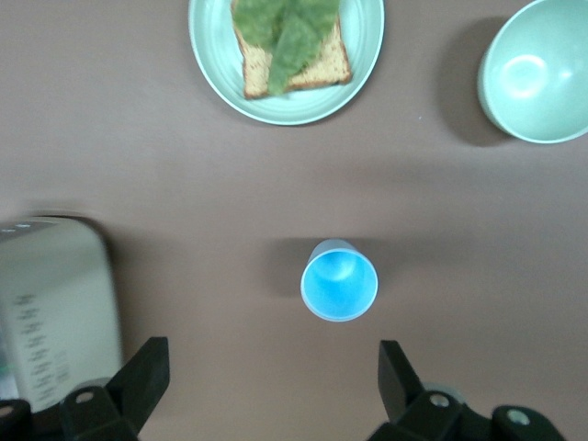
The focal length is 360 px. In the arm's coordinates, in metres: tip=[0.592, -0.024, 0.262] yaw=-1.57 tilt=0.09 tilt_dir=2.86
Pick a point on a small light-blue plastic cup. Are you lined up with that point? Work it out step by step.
Small light-blue plastic cup: at (339, 279)
Going straight down, the gripper lands at: (294, 235)
Offset right in the image ≈ 0.055 m
Offset up in the image ≈ -0.056 m
Image right, in the arm's axes = (cos(yaw), sin(yaw)) = (cos(-1.57), sin(-1.57)) = (0.001, -1.000)
Image up, in the arm's axes = (-sin(yaw), cos(yaw)) = (1.000, 0.001)
Move = offset right × image right + offset up × image up = 0.055 × (0.001, -1.000) + (-0.056) × (1.000, 0.001) = (-0.056, -0.055) m
Goal = tip + move = (0.592, -0.024) + (-0.056, -0.055) = (0.536, -0.079) m
Distance to move = √((-0.056)² + (-0.055)²) = 0.078 m
Lined up (within 0.02 m)? 0.078 ≥ 0.02, so no
